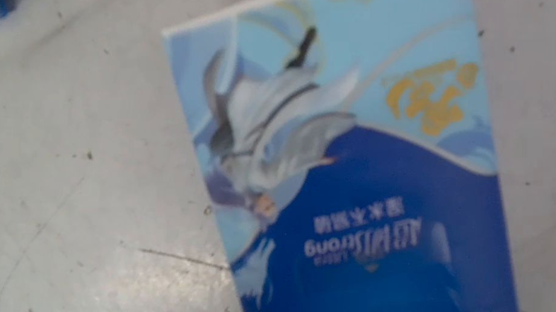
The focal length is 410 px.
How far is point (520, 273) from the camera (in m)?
0.101
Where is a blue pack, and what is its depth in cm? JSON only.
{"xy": [345, 178], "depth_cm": 6.7}
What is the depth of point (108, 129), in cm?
10.0
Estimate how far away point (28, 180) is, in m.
0.103
